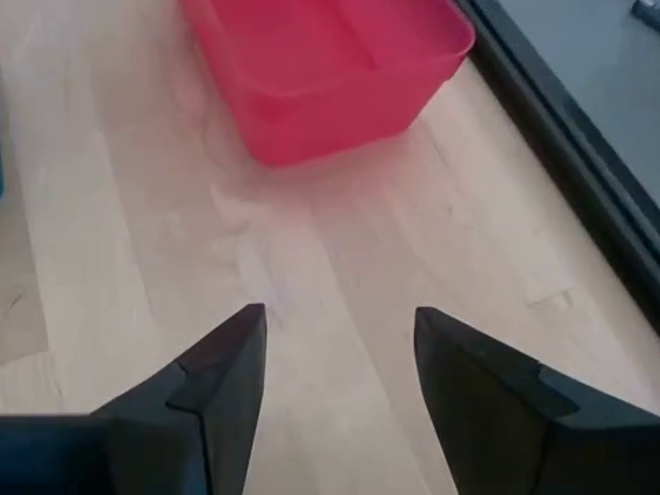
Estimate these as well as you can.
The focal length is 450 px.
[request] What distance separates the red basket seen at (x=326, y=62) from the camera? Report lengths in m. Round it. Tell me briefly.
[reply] Close to 0.30 meters.
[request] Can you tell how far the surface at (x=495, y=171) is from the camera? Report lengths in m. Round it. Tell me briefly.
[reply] Depth: 0.29 meters.
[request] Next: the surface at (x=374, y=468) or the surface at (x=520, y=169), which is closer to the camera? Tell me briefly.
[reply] the surface at (x=374, y=468)
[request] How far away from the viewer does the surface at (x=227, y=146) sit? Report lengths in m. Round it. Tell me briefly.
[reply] 0.26 meters.
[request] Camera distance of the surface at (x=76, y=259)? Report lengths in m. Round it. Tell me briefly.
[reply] That's 0.21 meters.
